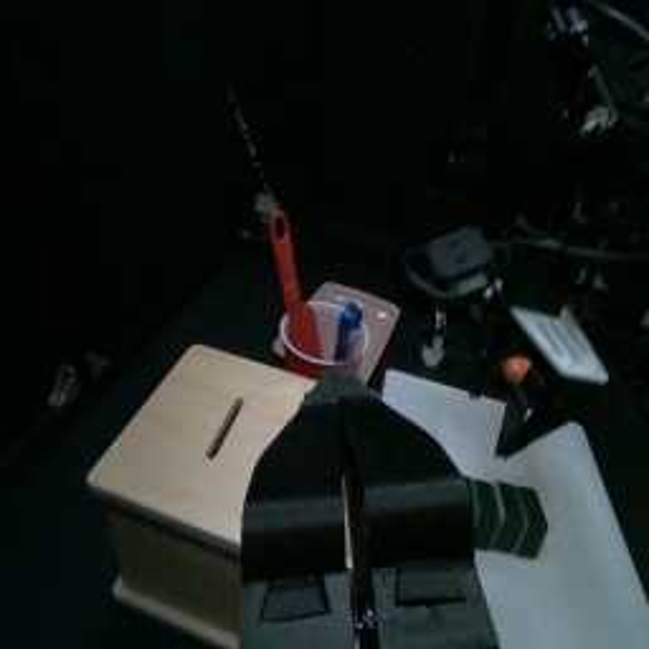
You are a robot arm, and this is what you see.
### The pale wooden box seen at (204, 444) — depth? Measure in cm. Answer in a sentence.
The pale wooden box seen at (204, 444) is at a depth of 25.6cm.

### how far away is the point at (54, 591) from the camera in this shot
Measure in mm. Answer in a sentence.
The camera is separated from the point at (54, 591) by 285mm.

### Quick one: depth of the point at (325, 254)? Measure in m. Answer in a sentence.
Seen from the camera, the point at (325, 254) lies at a depth of 0.762m.

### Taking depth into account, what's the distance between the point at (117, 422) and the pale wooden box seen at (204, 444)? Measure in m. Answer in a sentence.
The real-world distance between the point at (117, 422) and the pale wooden box seen at (204, 444) is approximately 0.204m.

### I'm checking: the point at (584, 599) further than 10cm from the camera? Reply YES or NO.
YES

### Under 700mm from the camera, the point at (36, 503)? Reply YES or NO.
YES

